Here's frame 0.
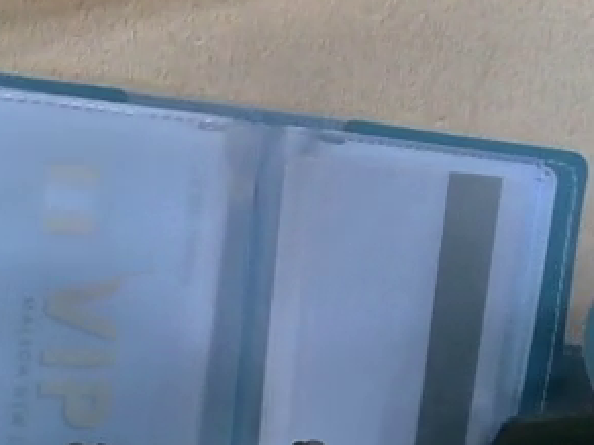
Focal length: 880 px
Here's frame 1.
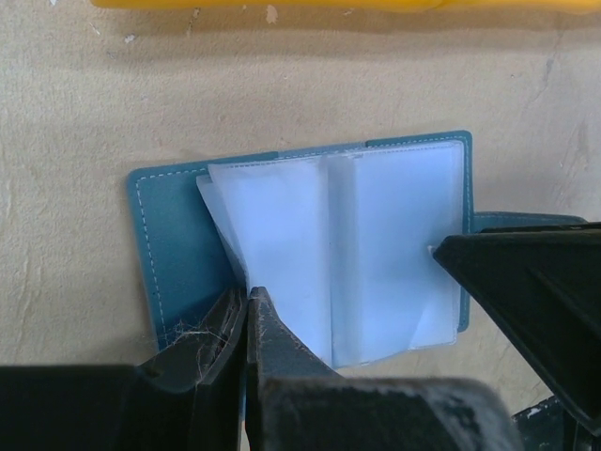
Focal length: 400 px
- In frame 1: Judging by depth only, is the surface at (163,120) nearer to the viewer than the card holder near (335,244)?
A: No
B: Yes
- B: Yes
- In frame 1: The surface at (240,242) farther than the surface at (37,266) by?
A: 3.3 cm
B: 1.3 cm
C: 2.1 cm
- A: 3.3 cm
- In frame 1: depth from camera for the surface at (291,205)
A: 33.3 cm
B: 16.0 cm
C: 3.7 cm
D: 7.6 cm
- B: 16.0 cm
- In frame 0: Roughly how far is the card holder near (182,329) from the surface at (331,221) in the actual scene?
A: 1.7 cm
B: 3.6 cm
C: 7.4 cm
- B: 3.6 cm
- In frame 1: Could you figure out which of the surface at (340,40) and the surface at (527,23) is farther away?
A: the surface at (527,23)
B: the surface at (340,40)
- A: the surface at (527,23)
